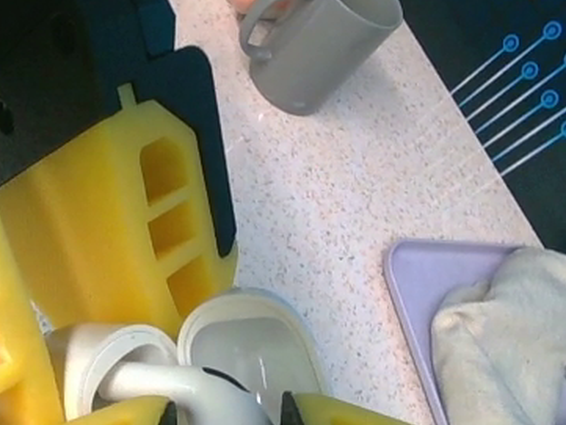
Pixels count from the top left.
(1) Between the spot at pixel (322, 268) and the spot at pixel (417, 137), what's closest to the camera? Reply in plain English.
Solution: It looks like the spot at pixel (322, 268) is nearer.
(2) From the camera's point of view, which is nearer: the spot at pixel (41, 248) or the spot at pixel (71, 10)? Reply in plain English.
Solution: The closer one is the spot at pixel (71, 10).
(3) What depth does the camera see the spot at pixel (287, 65) at? Reply in plain English.
Solution: 0.502 meters from the camera.
(4) depth of the spot at pixel (58, 344)
Reply in plain English.
Solution: It's about 0.096 meters away.
(5) What's the camera's distance to the spot at pixel (5, 363)? Reply in plain English.
Solution: The depth is 0.078 meters.
(6) Give an estimate of the distance between the spot at pixel (322, 268) and the spot at pixel (41, 248). Reply in plain English.
Solution: Estimated: 0.367 meters.
